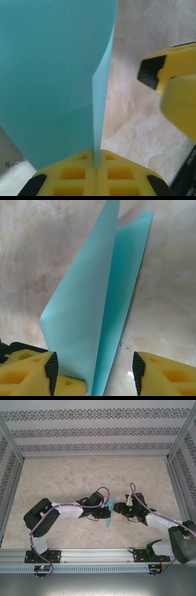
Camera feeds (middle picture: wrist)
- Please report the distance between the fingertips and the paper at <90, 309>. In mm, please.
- About 33 mm
